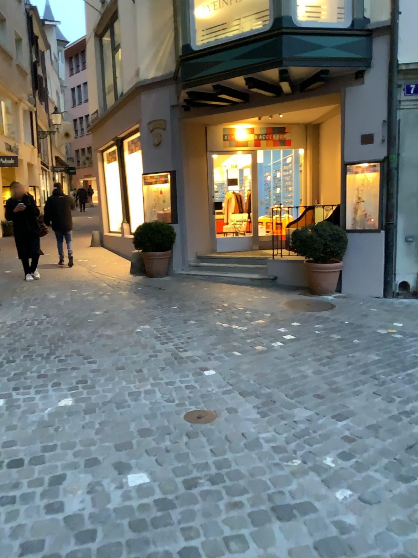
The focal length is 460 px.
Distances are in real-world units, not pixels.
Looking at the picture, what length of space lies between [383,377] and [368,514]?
1.71 meters

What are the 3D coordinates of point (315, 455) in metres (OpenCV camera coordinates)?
(0.57, 0.96, 2.41)

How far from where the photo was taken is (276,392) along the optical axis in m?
3.25

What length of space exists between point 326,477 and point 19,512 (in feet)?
4.61

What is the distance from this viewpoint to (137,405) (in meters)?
3.03

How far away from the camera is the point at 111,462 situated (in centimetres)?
235

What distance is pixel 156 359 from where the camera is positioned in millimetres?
3941

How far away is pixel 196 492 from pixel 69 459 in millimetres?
711

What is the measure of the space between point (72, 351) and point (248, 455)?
2281mm

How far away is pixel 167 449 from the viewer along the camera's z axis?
2.49 metres

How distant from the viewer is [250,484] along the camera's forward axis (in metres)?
2.17

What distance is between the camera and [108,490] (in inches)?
83.3

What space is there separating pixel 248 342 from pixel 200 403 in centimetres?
144

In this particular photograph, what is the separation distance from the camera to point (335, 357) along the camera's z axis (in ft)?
13.0

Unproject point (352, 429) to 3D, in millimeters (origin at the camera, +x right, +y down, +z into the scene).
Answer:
(851, 920, 2689)

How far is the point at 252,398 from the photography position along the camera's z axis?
314cm

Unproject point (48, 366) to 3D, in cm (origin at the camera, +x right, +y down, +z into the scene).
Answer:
(-132, 77, 377)
